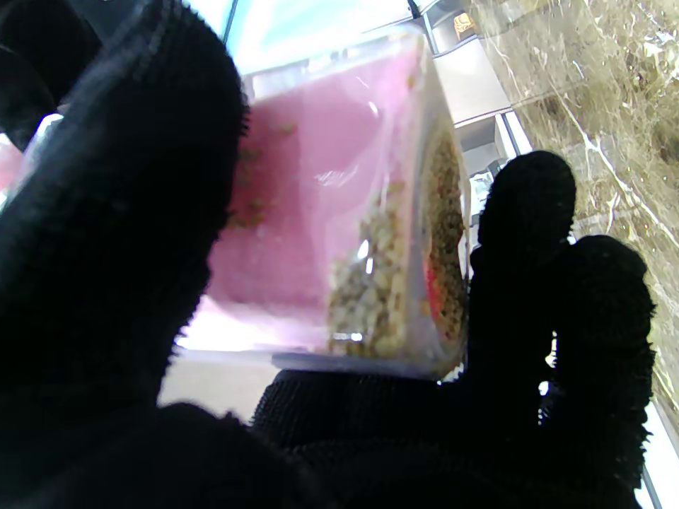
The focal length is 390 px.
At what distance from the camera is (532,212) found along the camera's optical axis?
9.2 centimetres

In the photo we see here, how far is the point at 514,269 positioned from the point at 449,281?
0.020 meters

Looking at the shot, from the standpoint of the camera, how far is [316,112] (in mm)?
83

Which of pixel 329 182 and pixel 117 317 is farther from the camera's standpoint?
pixel 329 182

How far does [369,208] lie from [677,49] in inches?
10.30

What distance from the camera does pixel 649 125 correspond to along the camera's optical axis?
0.263 metres

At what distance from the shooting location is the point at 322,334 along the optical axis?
0.079 metres

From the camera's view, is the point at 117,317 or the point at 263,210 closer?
the point at 117,317

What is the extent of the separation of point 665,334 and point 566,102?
248mm

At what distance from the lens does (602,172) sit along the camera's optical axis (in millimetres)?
360

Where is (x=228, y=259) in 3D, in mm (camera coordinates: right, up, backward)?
(-24, -1, -86)

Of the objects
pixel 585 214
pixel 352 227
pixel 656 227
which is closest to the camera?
pixel 352 227

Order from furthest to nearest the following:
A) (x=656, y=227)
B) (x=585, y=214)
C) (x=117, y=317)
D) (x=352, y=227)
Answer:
(x=585, y=214) → (x=656, y=227) → (x=352, y=227) → (x=117, y=317)

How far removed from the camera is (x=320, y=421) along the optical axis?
0.102 m

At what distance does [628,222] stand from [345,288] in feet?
1.225

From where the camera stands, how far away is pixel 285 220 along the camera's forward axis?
0.082 meters

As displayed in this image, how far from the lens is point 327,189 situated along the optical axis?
0.264ft

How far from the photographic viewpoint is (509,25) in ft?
1.620

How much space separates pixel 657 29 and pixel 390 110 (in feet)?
0.853

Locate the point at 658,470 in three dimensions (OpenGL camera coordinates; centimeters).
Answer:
(37.0, -25.1, -41.7)

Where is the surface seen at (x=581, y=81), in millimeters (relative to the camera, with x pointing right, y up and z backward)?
(222, 159, -342)

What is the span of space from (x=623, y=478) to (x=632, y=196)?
1.030 ft

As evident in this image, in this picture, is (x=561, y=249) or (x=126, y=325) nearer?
(x=126, y=325)
